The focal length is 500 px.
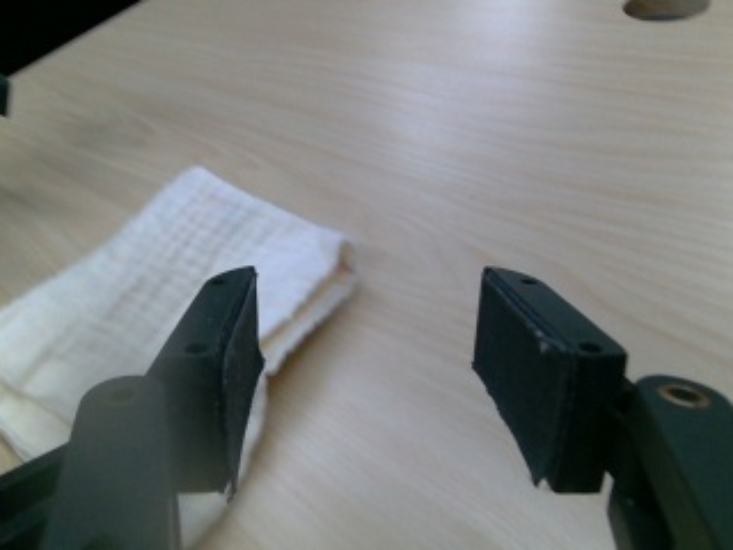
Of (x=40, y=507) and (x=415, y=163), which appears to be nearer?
(x=40, y=507)

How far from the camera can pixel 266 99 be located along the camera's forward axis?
366 mm

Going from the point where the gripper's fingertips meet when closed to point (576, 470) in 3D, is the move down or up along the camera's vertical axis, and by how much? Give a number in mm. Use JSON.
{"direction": "down", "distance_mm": 21}

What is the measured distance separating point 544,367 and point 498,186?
0.194 metres

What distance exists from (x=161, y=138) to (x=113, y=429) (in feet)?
1.121

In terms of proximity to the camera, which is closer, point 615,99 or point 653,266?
point 653,266

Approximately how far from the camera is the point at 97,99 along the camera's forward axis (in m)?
0.425

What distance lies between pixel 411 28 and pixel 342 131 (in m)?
0.143

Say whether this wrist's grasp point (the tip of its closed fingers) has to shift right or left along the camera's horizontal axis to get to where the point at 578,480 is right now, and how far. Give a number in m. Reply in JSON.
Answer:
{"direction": "right", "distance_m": 0.033}

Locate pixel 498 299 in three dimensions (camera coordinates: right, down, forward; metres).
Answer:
(0.024, 0.004, 0.094)

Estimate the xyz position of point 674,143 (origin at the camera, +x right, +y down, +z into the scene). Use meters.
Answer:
(0.152, -0.065, 0.260)

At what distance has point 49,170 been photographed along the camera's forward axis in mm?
356

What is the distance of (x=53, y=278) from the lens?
26.1cm

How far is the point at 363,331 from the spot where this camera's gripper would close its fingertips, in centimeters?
10.2

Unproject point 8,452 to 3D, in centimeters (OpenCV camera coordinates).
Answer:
(-15.5, 7.7, 20.0)

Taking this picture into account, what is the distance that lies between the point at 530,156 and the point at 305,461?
0.193 metres

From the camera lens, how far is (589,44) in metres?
0.336

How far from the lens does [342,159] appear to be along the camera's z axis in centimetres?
29.8

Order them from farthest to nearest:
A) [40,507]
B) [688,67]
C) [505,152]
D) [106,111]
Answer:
[106,111]
[688,67]
[505,152]
[40,507]

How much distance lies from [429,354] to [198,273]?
0.123 m

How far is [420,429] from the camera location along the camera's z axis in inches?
7.15

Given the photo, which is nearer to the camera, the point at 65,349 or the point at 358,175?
the point at 65,349

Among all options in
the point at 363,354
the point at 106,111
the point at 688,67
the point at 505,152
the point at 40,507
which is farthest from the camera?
the point at 106,111

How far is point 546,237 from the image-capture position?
0.232 metres

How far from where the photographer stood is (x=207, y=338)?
0.075 metres

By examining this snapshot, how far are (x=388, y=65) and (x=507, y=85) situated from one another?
3.61 inches

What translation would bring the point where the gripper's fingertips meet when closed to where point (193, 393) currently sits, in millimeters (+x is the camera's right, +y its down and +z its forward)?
(-24, 9, -42)
